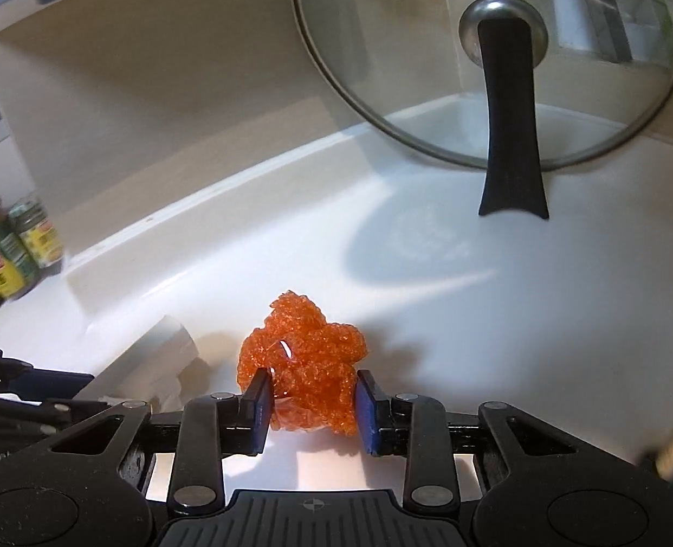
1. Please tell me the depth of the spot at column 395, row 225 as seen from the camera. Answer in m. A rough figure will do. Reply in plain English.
The depth of the spot at column 395, row 225 is 0.34 m.
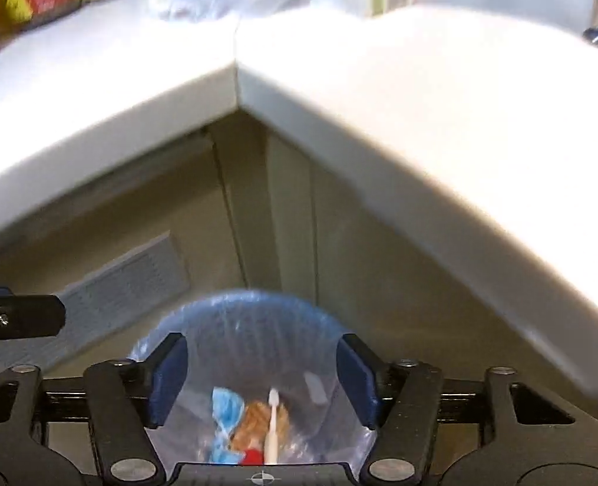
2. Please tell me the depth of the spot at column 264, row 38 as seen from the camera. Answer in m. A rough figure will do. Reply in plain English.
The depth of the spot at column 264, row 38 is 0.33 m.
